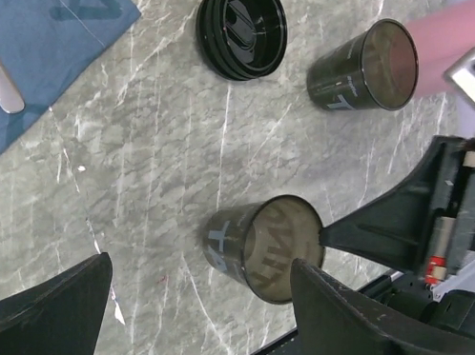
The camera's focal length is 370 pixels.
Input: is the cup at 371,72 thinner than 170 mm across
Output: yes
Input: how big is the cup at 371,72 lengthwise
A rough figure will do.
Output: Looks like 107 mm.
